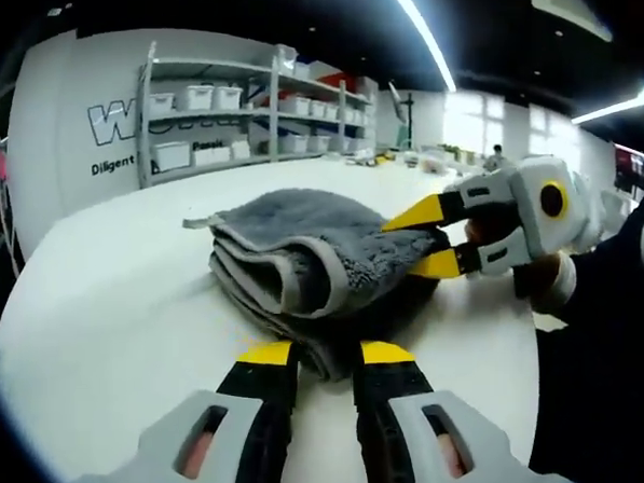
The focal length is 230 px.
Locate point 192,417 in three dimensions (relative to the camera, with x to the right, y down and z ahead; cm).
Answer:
(-3.9, 5.3, 4.5)

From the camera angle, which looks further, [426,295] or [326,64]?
[326,64]

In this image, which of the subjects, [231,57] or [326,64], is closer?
[231,57]

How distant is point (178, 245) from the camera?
0.975 feet

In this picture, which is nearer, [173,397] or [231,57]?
[173,397]

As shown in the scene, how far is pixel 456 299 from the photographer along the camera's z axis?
192 millimetres

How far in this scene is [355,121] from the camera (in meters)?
3.903

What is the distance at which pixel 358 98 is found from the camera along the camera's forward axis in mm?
3724

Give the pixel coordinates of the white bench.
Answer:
(112, 294)

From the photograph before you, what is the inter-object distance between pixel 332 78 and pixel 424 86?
251.4cm

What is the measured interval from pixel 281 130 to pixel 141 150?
2145 mm

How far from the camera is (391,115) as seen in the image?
503.9 cm

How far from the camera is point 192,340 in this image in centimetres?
14.6

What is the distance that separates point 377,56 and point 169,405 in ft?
17.604

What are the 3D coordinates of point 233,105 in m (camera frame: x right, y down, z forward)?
(-0.912, -1.406, 1.933)

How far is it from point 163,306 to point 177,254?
0.373 feet

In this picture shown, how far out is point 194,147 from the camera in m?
2.230

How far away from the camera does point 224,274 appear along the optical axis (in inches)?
6.87
